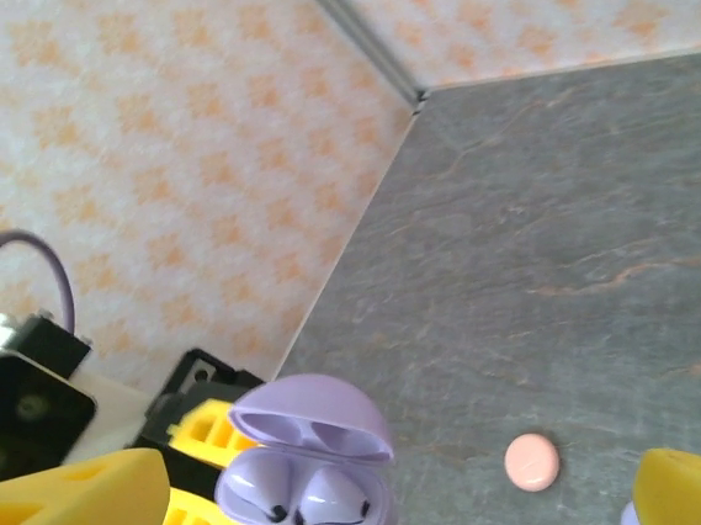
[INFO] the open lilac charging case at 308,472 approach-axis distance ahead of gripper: 2 cm
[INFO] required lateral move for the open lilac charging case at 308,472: left
